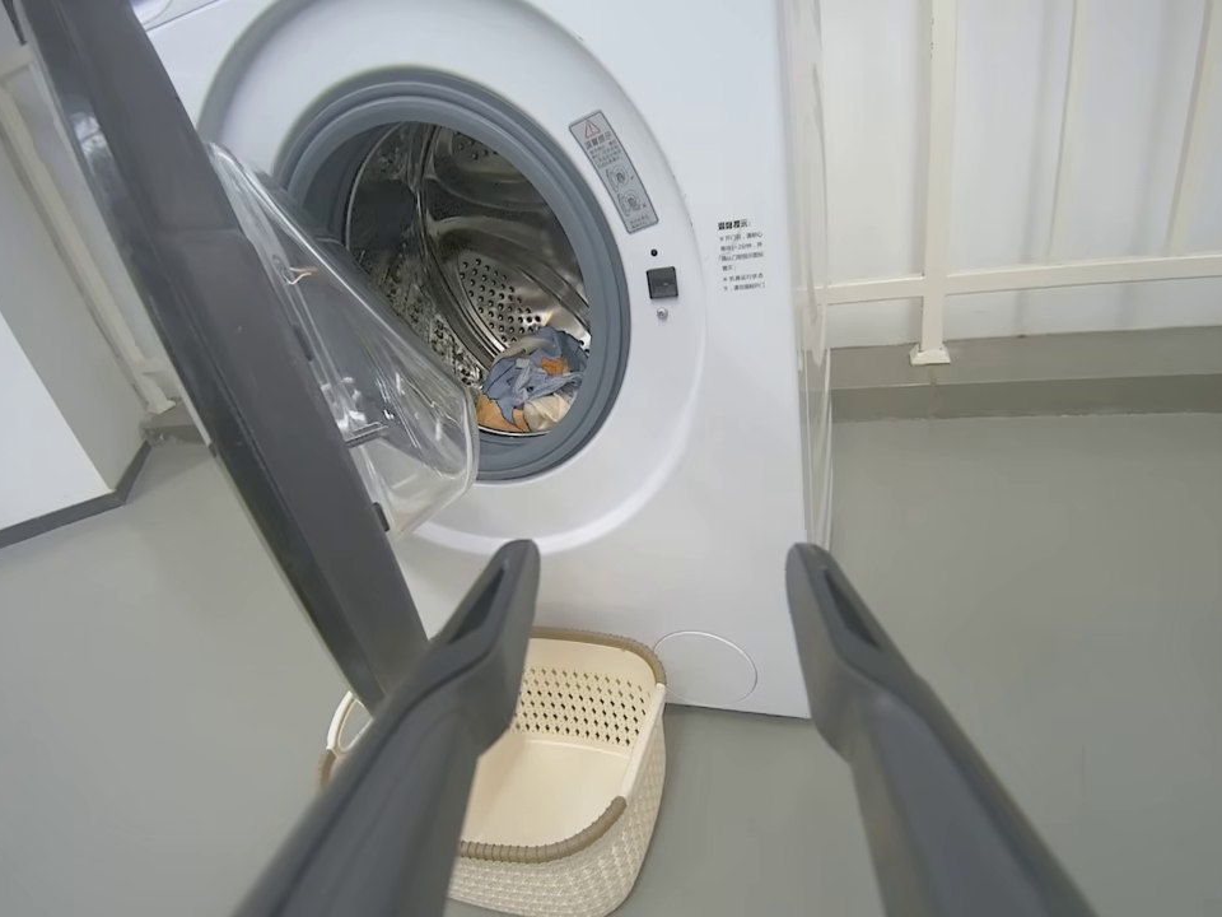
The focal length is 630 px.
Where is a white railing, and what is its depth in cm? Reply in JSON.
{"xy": [992, 282], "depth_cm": 110.9}
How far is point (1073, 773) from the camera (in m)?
0.500
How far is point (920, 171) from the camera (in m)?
1.044
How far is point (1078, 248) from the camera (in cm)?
106.8
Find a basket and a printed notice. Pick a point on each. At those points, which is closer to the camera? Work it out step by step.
Basket: pixel (573, 768), depth ≈ 60.9 cm
Printed notice: pixel (742, 259), depth ≈ 40.5 cm
Depths: 40.5 < 60.9
Closer to the camera: printed notice
